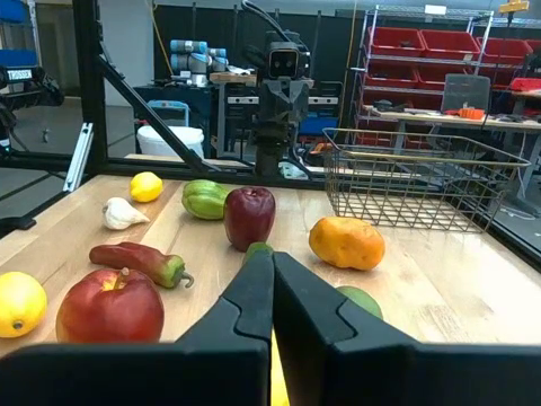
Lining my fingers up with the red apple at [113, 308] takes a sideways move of 9.8 centimetres left.
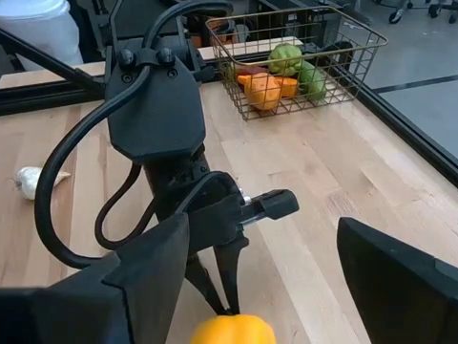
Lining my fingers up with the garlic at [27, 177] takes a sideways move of 29.5 centimetres left.
